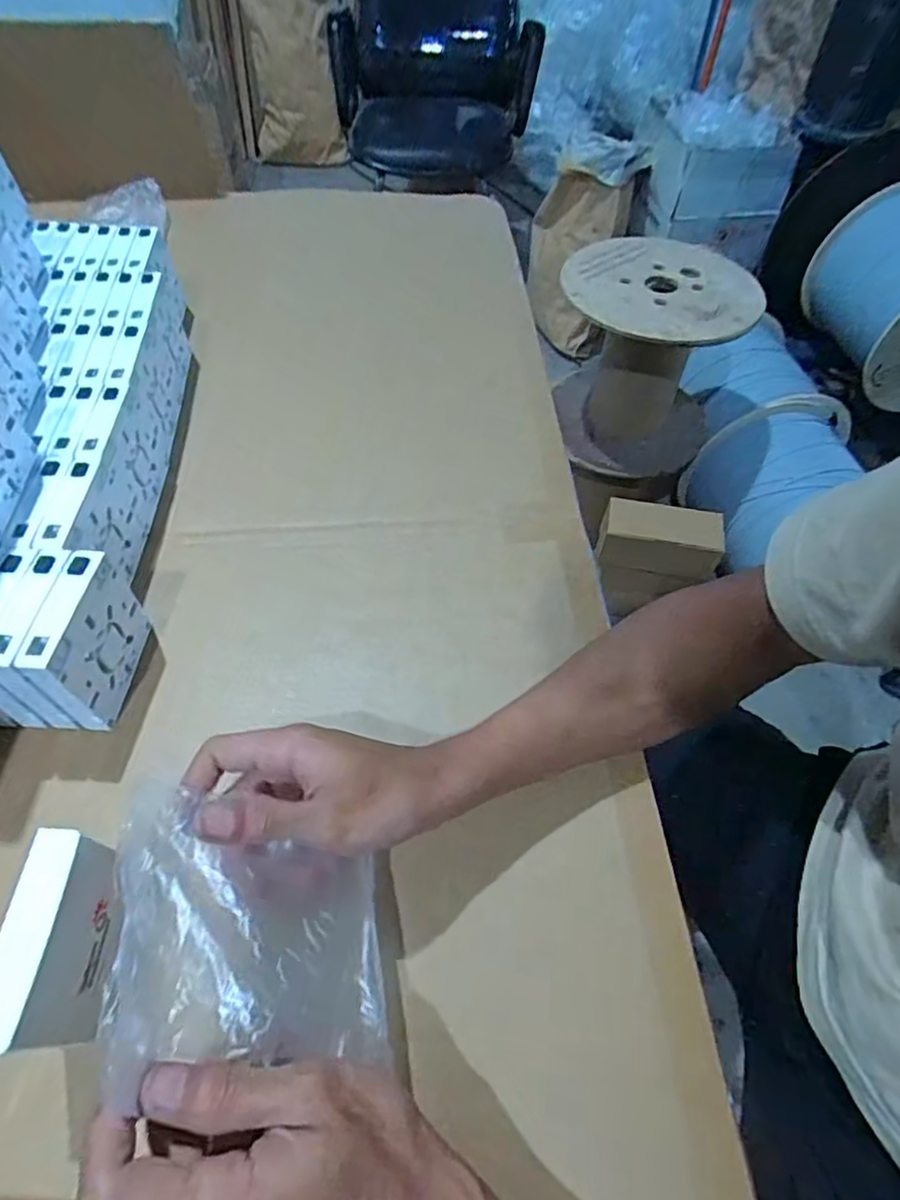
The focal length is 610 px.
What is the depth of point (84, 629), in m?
0.39
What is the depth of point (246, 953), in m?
0.28
